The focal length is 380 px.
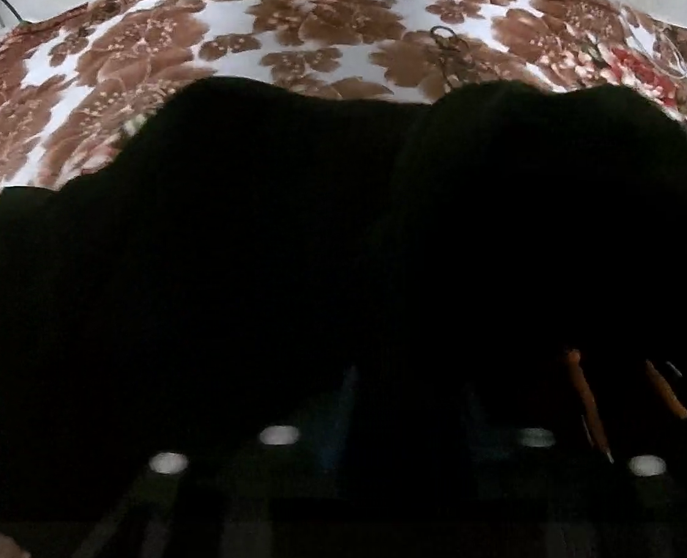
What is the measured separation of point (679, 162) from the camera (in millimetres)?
101

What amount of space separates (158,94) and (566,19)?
61.7cm

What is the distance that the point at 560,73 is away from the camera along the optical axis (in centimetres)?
38.5

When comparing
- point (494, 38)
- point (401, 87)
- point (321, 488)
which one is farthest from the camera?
point (494, 38)

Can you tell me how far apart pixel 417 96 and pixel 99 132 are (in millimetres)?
307

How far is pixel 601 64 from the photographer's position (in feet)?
1.340

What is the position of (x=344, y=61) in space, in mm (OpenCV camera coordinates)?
(-7, -230, 352)

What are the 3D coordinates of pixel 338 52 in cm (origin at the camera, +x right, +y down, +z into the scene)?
(-1.5, -25.1, 36.4)

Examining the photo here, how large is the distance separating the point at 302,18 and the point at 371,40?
4.02 inches

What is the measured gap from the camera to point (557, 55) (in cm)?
40.3

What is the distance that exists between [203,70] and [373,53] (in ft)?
0.620

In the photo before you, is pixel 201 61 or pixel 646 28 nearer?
pixel 201 61

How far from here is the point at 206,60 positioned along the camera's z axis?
0.351 metres

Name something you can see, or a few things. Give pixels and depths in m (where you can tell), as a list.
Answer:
- black garment [292, 238]
- blanket [340, 25]: 0.401 m

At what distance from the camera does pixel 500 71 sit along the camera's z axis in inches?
14.64

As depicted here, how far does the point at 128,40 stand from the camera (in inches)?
15.11

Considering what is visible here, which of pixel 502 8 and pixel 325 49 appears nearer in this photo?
pixel 325 49

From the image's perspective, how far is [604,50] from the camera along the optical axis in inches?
16.46
